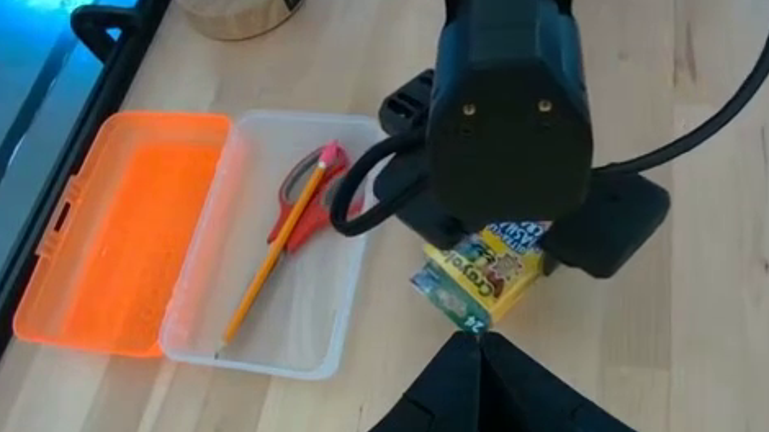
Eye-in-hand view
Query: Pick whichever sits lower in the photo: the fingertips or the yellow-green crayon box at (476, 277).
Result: The fingertips
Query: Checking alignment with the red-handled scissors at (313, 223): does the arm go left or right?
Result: Left
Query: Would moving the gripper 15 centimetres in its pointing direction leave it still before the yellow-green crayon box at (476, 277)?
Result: Yes
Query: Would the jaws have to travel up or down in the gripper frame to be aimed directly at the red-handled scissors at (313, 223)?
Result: Down
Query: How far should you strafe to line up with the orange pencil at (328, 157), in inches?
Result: Left by 3.8 inches
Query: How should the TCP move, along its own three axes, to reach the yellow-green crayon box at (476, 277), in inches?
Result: Right by 0.9 inches; down by 2.9 inches; forward by 9.6 inches
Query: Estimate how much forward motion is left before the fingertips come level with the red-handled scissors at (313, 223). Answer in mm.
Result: 323 millimetres
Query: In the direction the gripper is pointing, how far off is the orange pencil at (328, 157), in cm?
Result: 36.0 centimetres
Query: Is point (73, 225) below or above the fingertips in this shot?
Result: Above
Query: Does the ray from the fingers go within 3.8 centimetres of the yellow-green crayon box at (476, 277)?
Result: No
